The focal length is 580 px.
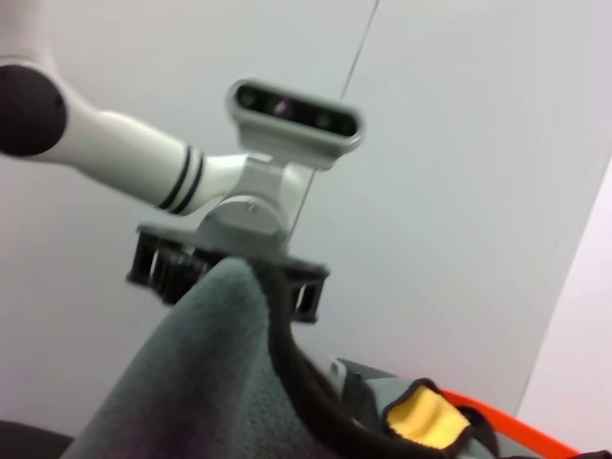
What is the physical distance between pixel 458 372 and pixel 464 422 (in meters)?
0.229

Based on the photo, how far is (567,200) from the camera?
2.683ft

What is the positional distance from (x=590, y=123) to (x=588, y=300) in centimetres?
24.7

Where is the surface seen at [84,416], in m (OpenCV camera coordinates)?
(-0.258, 0.210, 0.662)

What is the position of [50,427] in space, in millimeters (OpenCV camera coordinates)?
(-290, 218, 646)

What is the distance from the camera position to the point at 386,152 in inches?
29.22

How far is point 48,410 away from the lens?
648 millimetres

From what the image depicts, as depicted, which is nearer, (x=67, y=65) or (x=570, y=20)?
(x=67, y=65)

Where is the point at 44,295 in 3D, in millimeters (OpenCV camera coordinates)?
(-295, 71, 644)

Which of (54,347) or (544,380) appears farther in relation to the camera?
(544,380)

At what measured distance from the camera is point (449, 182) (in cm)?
76.8

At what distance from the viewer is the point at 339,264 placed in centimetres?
73.3

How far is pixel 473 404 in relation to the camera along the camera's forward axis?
714 mm

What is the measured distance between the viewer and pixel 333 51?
71.6 centimetres

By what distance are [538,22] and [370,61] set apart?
0.811ft

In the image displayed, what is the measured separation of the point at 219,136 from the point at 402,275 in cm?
29.3

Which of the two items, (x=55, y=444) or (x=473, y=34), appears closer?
(x=55, y=444)

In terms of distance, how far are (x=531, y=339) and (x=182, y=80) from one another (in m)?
0.580

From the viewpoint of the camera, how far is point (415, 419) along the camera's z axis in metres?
0.535

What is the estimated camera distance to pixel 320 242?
2.377ft

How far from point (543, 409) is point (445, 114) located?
0.416 meters
